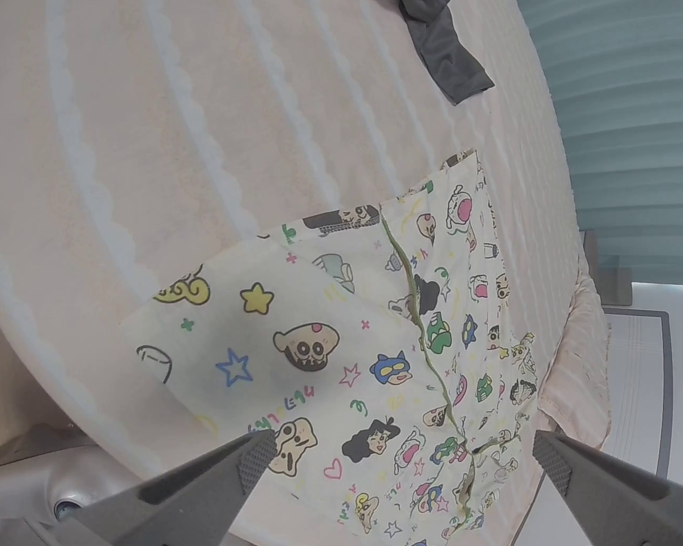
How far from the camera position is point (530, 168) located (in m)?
0.534

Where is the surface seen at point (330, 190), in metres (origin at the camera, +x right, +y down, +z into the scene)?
(-0.010, -0.069, 0.231)

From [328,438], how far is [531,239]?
57.2 centimetres

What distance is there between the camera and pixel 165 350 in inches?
6.00

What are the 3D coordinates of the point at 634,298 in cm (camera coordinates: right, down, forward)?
(158.7, 9.5, 95.7)

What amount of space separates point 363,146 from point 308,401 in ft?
0.756

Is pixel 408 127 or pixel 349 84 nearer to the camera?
pixel 349 84

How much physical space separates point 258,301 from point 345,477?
0.183 m

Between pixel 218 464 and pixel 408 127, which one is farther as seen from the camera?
pixel 408 127

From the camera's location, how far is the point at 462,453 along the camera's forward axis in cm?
34.0

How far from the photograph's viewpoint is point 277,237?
0.203 meters

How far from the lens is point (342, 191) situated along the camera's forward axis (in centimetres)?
23.7

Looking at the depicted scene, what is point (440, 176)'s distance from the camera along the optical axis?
309 millimetres

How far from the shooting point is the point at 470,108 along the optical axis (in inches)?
14.68

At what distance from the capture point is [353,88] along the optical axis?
9.69 inches

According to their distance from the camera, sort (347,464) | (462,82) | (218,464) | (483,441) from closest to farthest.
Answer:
(218,464), (347,464), (462,82), (483,441)

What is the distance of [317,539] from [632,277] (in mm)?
1967

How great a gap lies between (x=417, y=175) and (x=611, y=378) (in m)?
1.209

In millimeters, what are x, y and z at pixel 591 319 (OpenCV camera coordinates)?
(906, 153, 727)

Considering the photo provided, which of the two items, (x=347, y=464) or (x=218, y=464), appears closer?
(x=218, y=464)

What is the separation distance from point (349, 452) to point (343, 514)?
67 mm

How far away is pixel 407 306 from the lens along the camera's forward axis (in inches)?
10.55

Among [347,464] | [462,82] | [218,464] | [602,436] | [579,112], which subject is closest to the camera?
[218,464]
